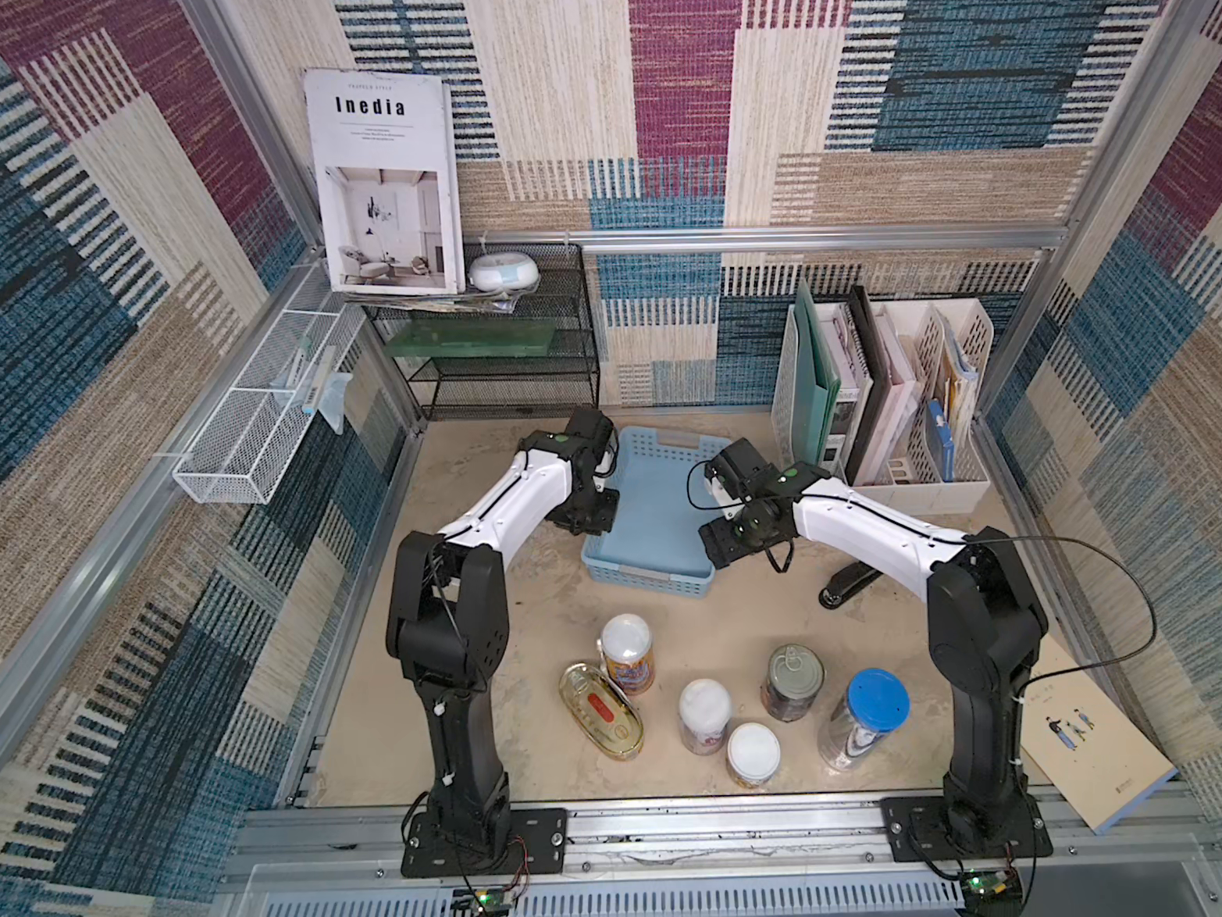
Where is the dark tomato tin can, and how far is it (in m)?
(796, 676), 0.784 m
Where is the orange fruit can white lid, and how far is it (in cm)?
(754, 749), 75.9 cm
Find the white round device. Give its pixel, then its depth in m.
(495, 271), 0.871 m
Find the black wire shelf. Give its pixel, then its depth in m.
(520, 341), 1.019 m
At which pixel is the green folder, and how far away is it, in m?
(816, 386), 0.830 m
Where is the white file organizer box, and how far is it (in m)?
(899, 387), 0.837 m
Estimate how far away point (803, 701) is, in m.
0.775
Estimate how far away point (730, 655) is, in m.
0.905
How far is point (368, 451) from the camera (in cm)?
110.0
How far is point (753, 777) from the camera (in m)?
0.742
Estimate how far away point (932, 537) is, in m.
0.548
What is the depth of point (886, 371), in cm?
85.0
